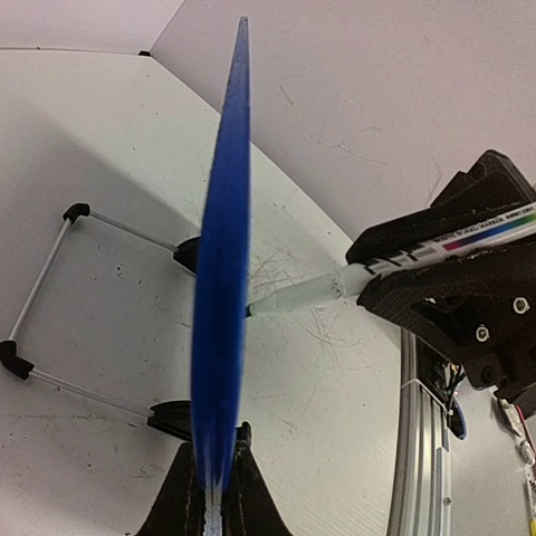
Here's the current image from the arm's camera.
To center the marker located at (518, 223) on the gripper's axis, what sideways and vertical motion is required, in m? 0.102 m right, then 0.055 m up
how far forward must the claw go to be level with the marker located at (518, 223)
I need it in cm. about 3.5 cm
